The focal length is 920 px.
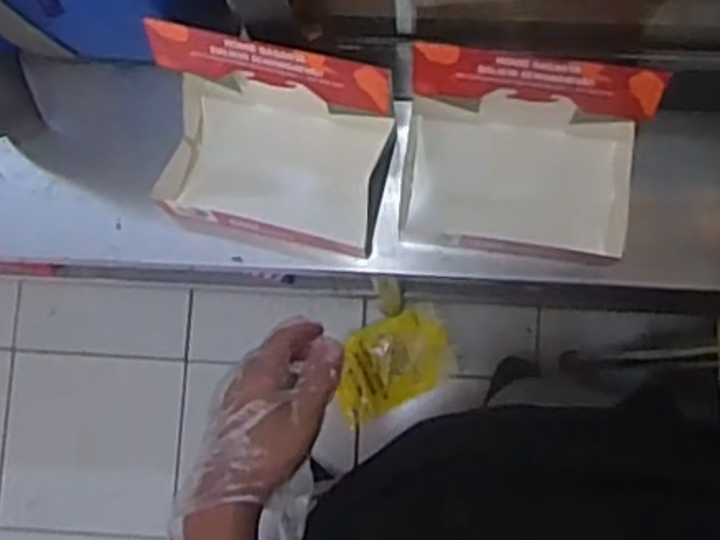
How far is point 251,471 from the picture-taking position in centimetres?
56.2

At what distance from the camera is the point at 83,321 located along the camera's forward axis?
59.59 inches

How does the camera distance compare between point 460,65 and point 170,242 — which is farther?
point 170,242

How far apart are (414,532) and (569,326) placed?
3.084 feet

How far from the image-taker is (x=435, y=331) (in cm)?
150.1

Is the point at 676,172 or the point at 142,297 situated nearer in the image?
the point at 676,172

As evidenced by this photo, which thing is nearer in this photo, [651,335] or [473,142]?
[473,142]

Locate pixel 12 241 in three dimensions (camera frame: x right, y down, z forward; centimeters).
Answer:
(-29.2, -2.4, 78.8)

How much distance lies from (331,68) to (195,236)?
209 millimetres

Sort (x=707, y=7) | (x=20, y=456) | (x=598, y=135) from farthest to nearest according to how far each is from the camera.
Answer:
(x=20, y=456) > (x=598, y=135) > (x=707, y=7)

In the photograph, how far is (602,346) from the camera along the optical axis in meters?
1.505

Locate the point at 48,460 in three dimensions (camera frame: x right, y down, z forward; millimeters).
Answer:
(-496, 304, 1489)

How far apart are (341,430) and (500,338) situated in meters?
0.299

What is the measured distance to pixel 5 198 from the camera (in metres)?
0.785

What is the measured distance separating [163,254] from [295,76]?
0.212 m

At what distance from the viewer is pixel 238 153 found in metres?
1.028

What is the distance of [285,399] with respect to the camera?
23.26 inches

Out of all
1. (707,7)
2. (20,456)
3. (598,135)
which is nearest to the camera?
(707,7)

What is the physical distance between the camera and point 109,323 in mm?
1515

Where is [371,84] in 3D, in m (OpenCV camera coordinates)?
(0.008, -0.127, 0.628)

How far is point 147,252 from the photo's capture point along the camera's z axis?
30.17 inches

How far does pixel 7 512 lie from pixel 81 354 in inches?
10.44

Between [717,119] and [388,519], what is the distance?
0.444 metres
